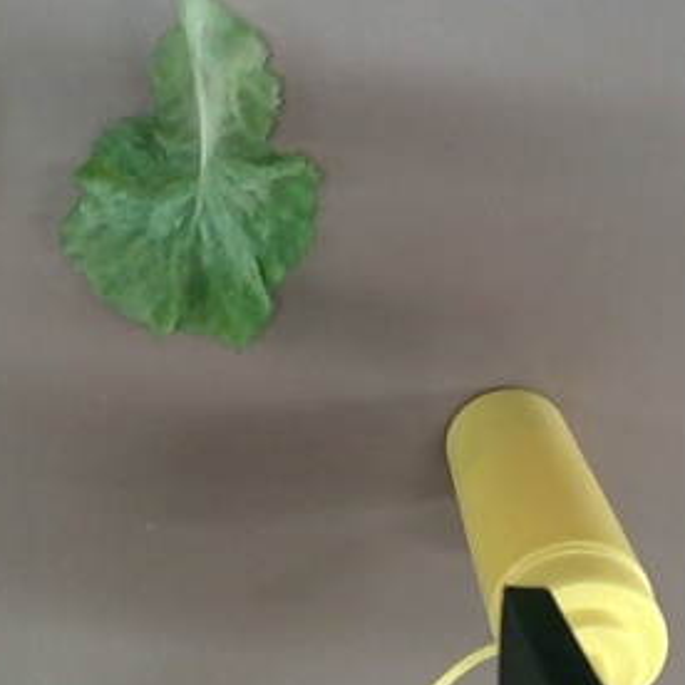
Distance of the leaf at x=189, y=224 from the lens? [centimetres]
46.2 cm
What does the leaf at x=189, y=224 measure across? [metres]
0.111 m
